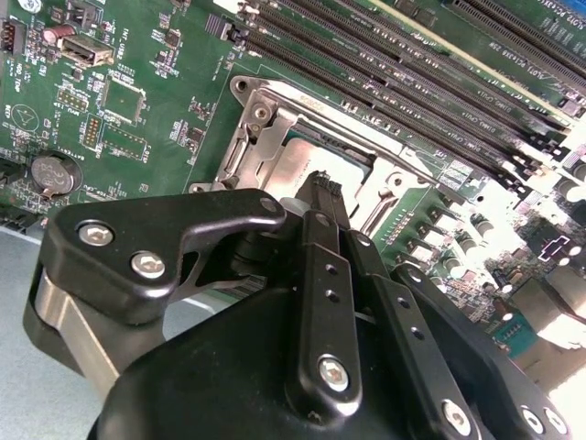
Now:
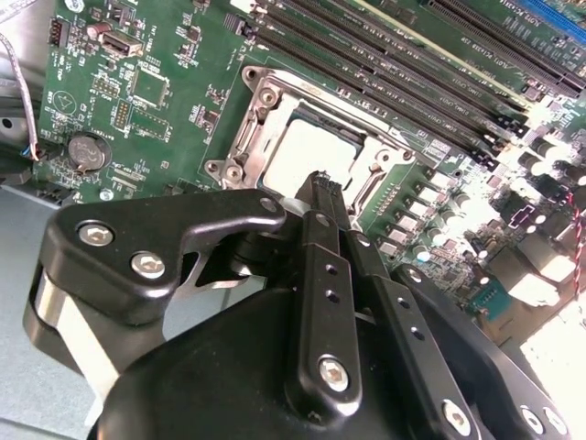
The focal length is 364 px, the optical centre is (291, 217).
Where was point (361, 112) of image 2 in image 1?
[370, 129]
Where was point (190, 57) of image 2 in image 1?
[170, 65]
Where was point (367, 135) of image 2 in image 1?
[377, 155]
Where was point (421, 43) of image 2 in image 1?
[445, 50]
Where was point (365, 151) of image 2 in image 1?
[375, 174]
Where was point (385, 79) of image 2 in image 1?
[398, 91]
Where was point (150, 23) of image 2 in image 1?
[121, 25]
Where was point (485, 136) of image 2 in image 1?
[514, 157]
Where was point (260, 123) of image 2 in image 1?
[252, 142]
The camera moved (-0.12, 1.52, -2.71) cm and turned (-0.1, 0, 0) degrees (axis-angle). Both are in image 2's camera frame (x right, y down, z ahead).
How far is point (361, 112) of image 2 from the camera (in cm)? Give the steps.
Match in image 1: (370, 129)
Lens distortion: small
Corrected for the turn = (370, 129) rotated by (0.1, 0, 0) degrees = (370, 128)
Shift in y = 128 − 112 = 16 px
Pixels from centre = 128 − 217 = -89 px
Depth = (focal length × move down − pixels from centre × move ahead) / shift = (364 × 1.52 − (-89) × (-2.71)) / 16 = (553.28 − 241.19) / 16 = 312.09 / 16 = 19.5 cm
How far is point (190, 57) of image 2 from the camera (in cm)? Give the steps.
Match in image 1: (170, 65)
Lens distortion: small
Corrected for the turn = (170, 65) rotated by (0.1, 0, 0) degrees = (170, 64)
Shift in x = 170 − 190 = -20 px
Pixels from centre = 170 − 291 = -121 px
Depth = (focal length × move right − pixels from centre × move ahead) / shift = (364 × (-0.12) − (-121) × (-2.71)) / (-20) = (-43.68 − 327.91) / (-20) = -371.59 / (-20) = 18.6 cm
